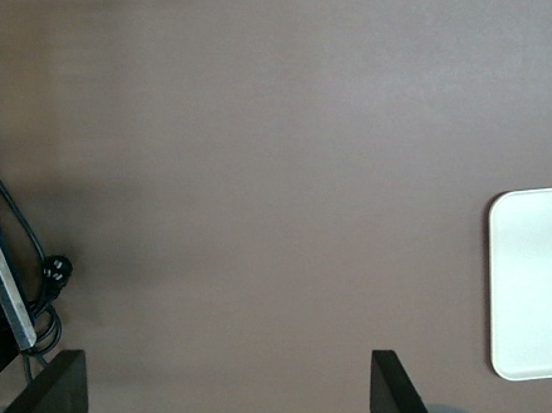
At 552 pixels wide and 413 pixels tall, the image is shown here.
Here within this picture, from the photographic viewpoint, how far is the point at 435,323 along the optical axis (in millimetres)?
642

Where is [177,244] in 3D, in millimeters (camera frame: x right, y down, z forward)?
(-121, 46, 607)

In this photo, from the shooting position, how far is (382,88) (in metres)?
0.58

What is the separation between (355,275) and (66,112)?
1.328ft

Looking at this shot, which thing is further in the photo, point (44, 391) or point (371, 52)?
point (371, 52)

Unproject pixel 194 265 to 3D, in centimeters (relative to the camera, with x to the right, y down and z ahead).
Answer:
(-10.2, 7.3, 61.4)

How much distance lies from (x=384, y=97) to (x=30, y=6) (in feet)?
1.39

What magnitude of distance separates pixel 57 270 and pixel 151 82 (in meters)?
0.25

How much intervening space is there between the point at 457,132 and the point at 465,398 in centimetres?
35.9

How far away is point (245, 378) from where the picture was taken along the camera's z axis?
647 millimetres

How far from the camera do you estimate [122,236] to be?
0.60 meters

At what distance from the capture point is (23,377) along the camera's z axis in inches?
25.01

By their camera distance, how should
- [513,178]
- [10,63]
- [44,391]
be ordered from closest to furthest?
[44,391] → [10,63] → [513,178]

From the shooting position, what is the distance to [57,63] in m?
0.56

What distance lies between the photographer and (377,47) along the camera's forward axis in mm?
568

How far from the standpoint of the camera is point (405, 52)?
0.57 meters

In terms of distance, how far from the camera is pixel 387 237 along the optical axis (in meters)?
0.62

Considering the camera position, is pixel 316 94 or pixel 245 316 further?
pixel 245 316

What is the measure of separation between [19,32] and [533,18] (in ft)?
1.98

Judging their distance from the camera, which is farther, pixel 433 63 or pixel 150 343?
pixel 150 343

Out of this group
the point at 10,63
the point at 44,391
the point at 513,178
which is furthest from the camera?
the point at 513,178

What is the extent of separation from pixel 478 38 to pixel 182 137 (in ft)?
1.22

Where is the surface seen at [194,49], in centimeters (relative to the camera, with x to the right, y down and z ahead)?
(-9.6, -18.4, 56.4)
